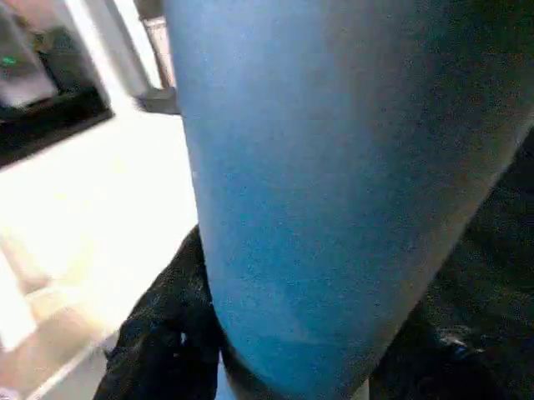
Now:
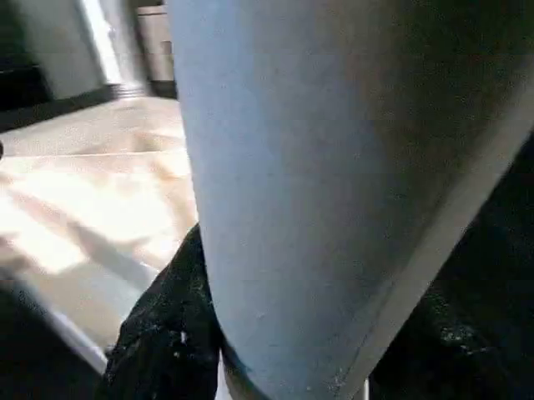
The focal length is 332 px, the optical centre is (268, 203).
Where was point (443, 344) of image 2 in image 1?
on the gripper
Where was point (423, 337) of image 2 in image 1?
on the gripper
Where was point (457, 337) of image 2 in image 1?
on the gripper
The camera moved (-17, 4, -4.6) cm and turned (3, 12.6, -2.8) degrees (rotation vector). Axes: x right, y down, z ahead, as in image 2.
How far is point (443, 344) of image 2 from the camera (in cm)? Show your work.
Match in image 1: it moves with the camera, so can't triangulate
Depth by eye: about 6.6 cm
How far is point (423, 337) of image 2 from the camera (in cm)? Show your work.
Match in image 1: it moves with the camera, so can't triangulate
Depth by eye: about 6.9 cm
